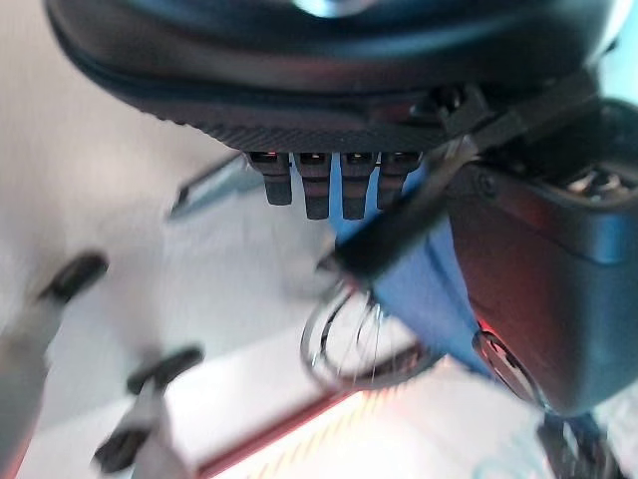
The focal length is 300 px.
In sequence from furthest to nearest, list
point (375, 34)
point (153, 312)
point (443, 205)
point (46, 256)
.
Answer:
point (153, 312)
point (46, 256)
point (443, 205)
point (375, 34)

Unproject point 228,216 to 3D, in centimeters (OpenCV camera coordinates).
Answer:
(-29.3, -9.4, 83.2)

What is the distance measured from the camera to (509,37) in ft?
0.142

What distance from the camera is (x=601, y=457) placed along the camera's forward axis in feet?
1.142

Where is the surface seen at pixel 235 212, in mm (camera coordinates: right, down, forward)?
(-276, -106, 839)

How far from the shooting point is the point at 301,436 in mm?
1002

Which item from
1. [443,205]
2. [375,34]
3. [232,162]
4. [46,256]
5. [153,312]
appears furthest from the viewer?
[153,312]

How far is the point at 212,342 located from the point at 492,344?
0.888 meters

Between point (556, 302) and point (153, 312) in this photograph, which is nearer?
point (556, 302)

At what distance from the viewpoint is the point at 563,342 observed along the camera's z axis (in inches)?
2.60

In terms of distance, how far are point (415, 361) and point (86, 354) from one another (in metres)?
0.751

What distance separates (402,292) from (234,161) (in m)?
0.353

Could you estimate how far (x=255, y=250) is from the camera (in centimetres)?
88.2

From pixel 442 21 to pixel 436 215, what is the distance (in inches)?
5.34

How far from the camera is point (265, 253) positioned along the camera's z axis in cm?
89.8

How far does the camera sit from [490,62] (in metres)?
0.047

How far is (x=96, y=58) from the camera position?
4.6 cm

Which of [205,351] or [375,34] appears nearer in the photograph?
[375,34]

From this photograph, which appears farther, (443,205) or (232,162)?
(232,162)

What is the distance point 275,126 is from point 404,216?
11.8 centimetres

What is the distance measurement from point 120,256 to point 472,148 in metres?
0.842

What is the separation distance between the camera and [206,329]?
33.00 inches

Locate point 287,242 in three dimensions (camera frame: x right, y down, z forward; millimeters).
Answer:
(-146, -22, 928)
